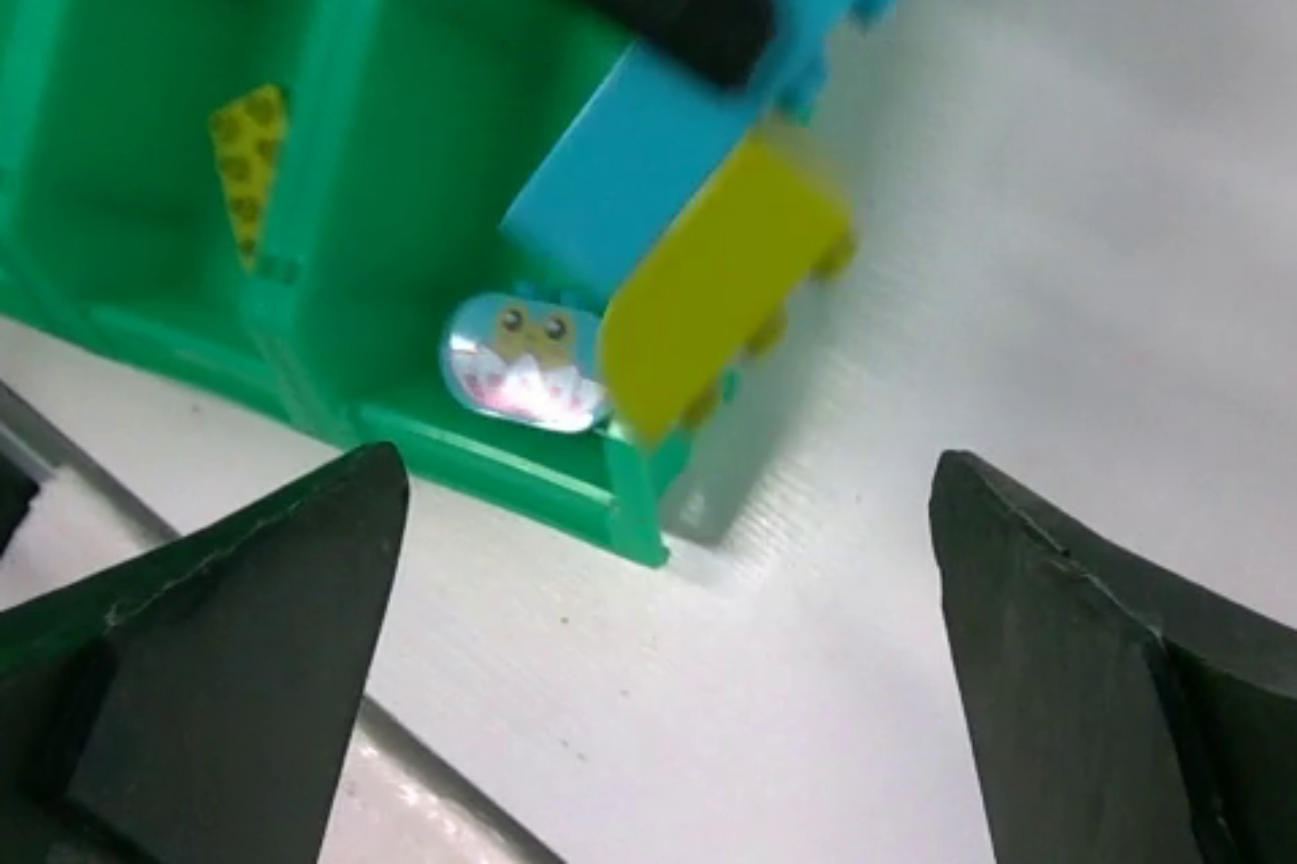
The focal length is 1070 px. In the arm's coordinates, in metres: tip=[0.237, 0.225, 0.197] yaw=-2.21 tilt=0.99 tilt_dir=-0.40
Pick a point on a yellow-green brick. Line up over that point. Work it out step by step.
Yellow-green brick: at (721, 274)
Where the gripper would land: (904, 443)
Error right in the image ~ 0.010 m (measured parallel to the ground, though from here the point appears left of the landing spot)
Error up in the image ~ 0.027 m
Image right, in the arm's axes = (cos(yaw), sin(yaw)) = (cos(-2.21), sin(-2.21)) = (-0.597, -0.803)
Image up, in the arm's axes = (-sin(yaw), cos(yaw)) = (0.803, -0.597)
Move = error right * image right + error up * image up = 0.010 * (-0.597, -0.803) + 0.027 * (0.803, -0.597) = (0.016, -0.024) m
Target = tip + move = (0.237, 0.225) + (0.016, -0.024) = (0.253, 0.201) m
Length of the move = sqrt(0.016**2 + (-0.024)**2) = 0.029 m
Lined up before moving (within 0.02 m)? 0.029 >= 0.02, so no
